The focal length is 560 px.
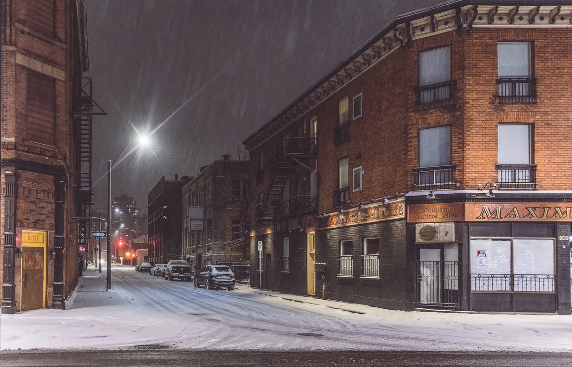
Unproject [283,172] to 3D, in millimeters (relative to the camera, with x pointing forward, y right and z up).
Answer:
(34844, -133, 708)

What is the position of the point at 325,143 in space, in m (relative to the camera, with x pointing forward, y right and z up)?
(30.42, 2.13, 2.16)

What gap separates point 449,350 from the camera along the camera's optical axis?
12.1 m

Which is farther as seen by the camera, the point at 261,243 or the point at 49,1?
the point at 261,243

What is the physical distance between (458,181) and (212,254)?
136 ft

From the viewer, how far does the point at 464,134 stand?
67.7 ft

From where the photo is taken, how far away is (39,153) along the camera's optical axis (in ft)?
64.7

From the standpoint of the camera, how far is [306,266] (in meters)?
32.2

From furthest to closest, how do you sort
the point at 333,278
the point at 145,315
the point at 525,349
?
1. the point at 333,278
2. the point at 145,315
3. the point at 525,349

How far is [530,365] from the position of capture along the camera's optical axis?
1022 centimetres

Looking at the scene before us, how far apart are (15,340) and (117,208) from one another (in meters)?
45.1

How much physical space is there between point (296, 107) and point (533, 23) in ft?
52.6

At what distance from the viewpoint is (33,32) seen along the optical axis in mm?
19766

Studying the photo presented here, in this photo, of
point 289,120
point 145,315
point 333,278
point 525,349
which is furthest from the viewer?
point 289,120

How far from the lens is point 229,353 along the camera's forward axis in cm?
1132

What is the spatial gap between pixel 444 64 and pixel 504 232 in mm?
6686

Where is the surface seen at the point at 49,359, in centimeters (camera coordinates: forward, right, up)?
(1055, -444, -329)

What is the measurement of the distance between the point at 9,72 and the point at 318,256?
1778cm

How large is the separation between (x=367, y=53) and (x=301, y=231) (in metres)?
12.0

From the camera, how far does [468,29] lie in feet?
68.3

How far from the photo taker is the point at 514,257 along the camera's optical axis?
66.8 ft

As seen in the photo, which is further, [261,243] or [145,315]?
[261,243]

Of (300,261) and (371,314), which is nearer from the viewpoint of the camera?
(371,314)
